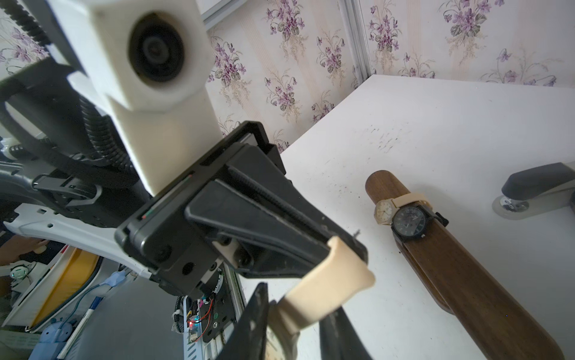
1. Left or right: where is the stand at x=466, y=280 relative to the jaws?
[A] right [B] left
[A] right
2. Robot self-check: advance 5 centimetres in gripper direction; still short of the stand at x=466, y=280?
[A] No [B] Yes
[B] Yes
